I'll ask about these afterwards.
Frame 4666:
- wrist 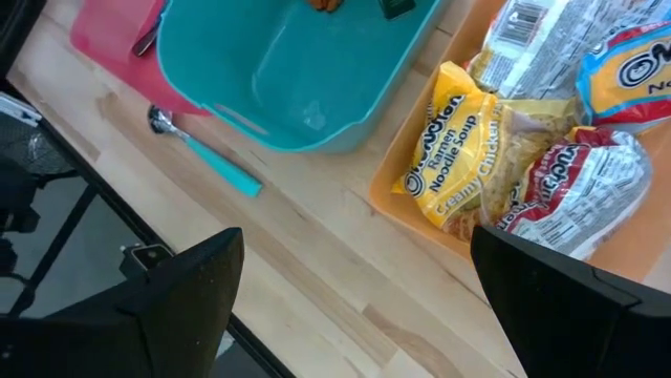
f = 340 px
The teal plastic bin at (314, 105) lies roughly 27.1 cm from the fingertips.
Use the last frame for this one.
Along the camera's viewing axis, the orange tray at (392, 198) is 30.9 cm out.
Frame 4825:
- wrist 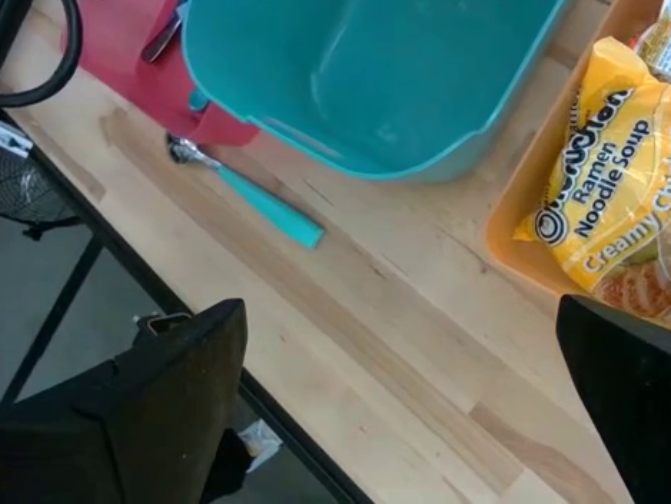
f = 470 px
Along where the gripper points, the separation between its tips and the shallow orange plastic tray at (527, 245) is 16.5 cm.
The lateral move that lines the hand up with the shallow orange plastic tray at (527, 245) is 8.4 cm right.
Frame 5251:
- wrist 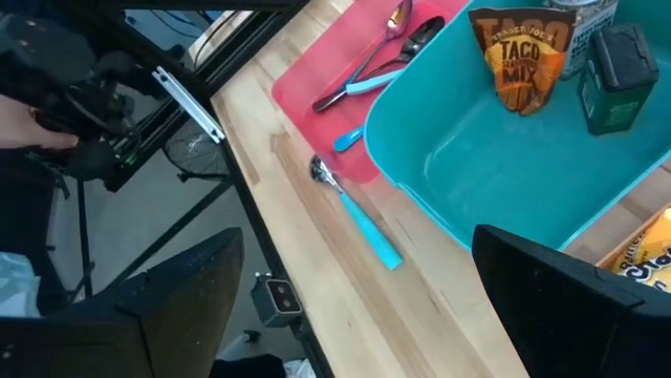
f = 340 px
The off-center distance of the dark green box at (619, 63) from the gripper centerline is 20.5 cm right.
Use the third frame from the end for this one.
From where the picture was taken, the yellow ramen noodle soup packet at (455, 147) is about 27.2 cm away.
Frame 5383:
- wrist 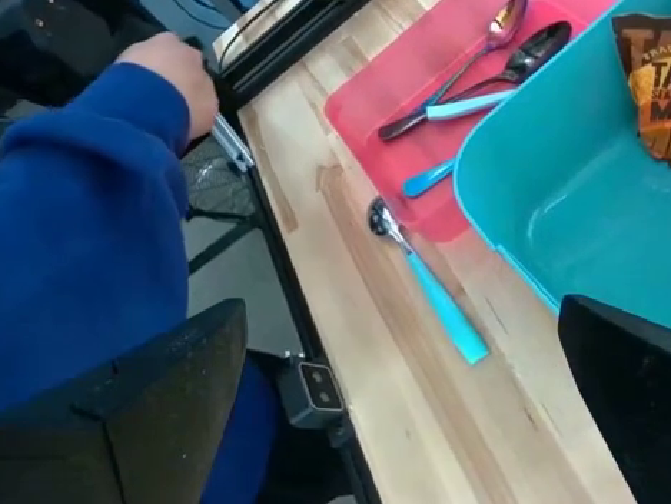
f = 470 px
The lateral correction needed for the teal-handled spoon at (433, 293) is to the right.
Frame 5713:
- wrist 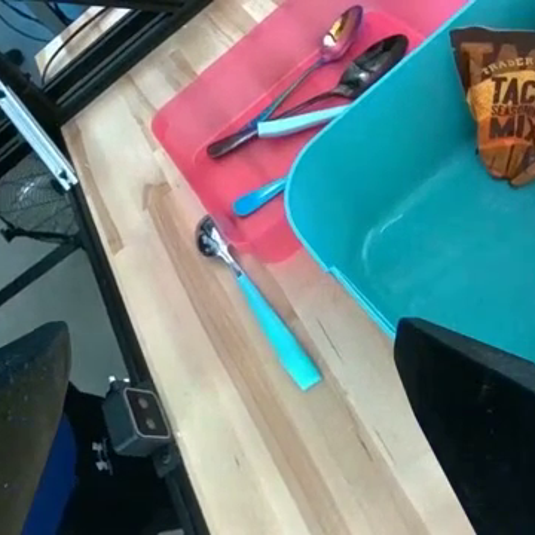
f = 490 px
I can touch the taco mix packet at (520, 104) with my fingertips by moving 19.2 cm right, 4.4 cm up and 22.1 cm forward.
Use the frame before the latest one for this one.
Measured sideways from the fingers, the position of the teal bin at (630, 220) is 18.5 cm right.
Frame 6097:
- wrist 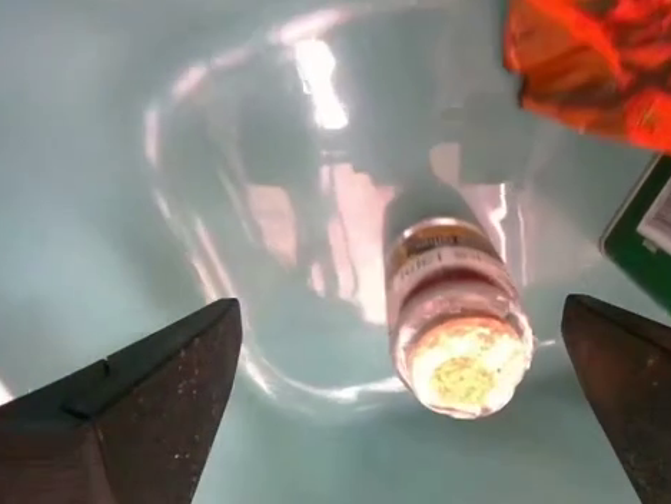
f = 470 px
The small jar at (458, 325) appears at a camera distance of 11.6 cm.
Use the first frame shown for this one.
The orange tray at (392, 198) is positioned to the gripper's right.
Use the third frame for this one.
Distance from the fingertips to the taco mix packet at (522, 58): 28.8 cm.
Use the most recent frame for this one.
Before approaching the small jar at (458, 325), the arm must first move 1.2 cm right and 0.4 cm down.
